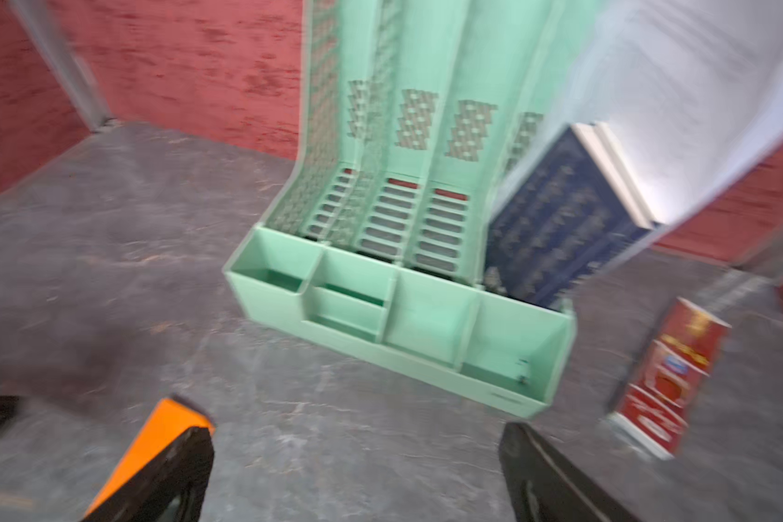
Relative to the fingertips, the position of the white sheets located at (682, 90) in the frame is higher.
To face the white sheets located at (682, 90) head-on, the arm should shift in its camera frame up.
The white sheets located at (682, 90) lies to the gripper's right.
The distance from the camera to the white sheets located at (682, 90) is 8.6 in.
